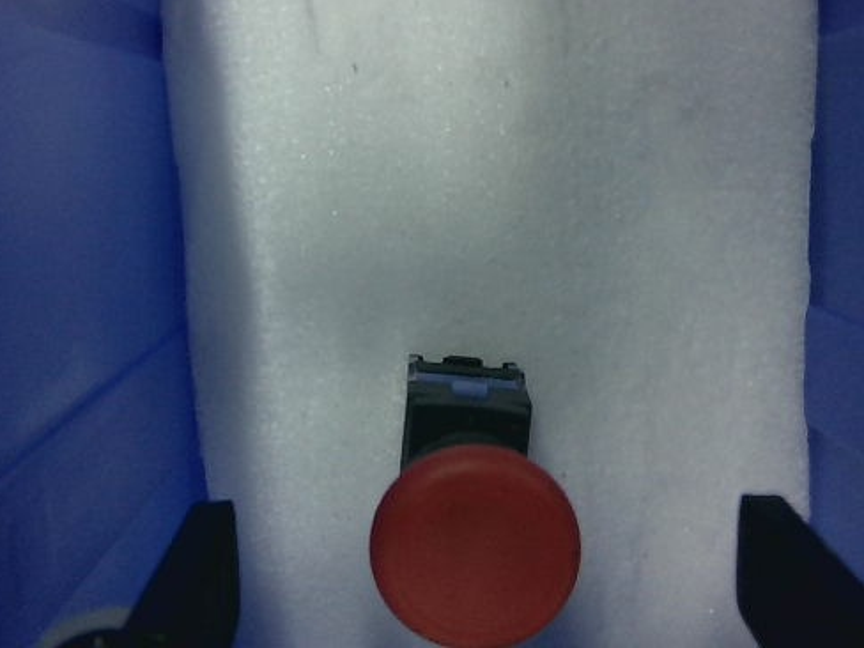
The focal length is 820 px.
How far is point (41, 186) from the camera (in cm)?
16.7
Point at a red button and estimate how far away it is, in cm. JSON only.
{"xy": [473, 542], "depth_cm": 17.1}
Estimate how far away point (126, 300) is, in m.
0.203
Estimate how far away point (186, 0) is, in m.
0.234
